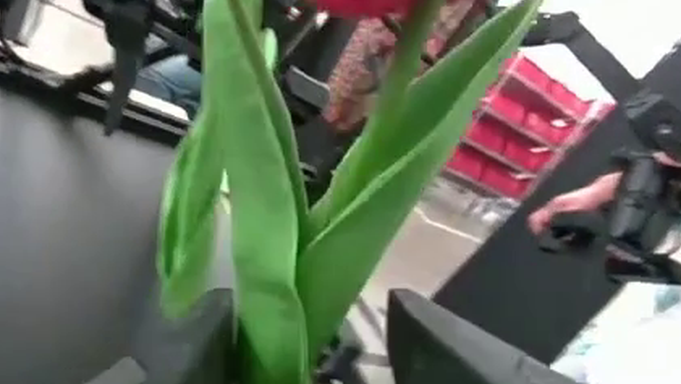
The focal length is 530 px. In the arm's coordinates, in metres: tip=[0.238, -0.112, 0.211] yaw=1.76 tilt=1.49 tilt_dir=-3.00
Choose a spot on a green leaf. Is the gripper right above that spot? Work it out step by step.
Green leaf: at (261, 366)
Going straight down, the gripper lands at: (316, 316)
Gap right in the picture ≈ -0.008 m
Gap up in the picture ≈ -0.010 m
Picture right, in the arm's axes = (cos(yaw), sin(yaw)) = (cos(1.76), sin(1.76)) = (-0.188, 0.982)
Picture up, in the arm's axes = (-sin(yaw), cos(yaw)) = (-0.982, -0.188)
Move = gap right × picture right + gap up × picture up = -0.008 × (-0.188, 0.982) + (-0.010) × (-0.982, -0.188) = (0.011, -0.006) m
Target = tip + move = (0.238, -0.112) + (0.011, -0.006) = (0.249, -0.118) m
Length of the move = √(0.011² + (-0.006)²) = 0.013 m
Lined up (within 0.02 m)? 0.013 < 0.02, so yes
